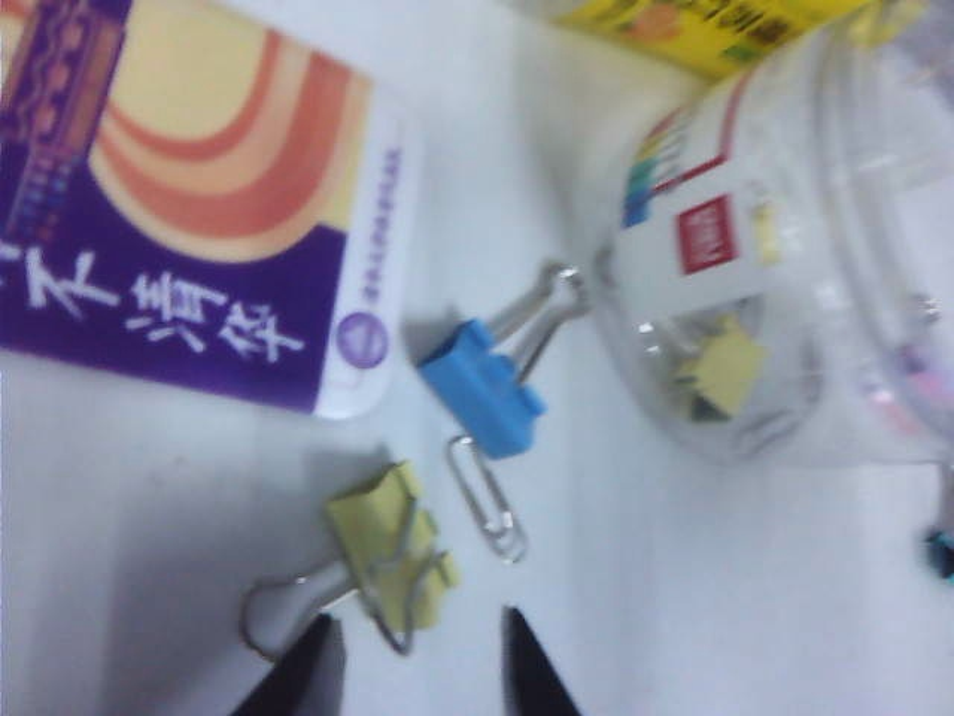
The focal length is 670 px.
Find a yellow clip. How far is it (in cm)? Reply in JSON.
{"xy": [723, 373], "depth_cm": 14.7}
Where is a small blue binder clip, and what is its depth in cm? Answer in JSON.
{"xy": [482, 387], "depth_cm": 13.0}
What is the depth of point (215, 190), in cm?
11.4
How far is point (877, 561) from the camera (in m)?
0.214
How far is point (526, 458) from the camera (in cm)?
14.6
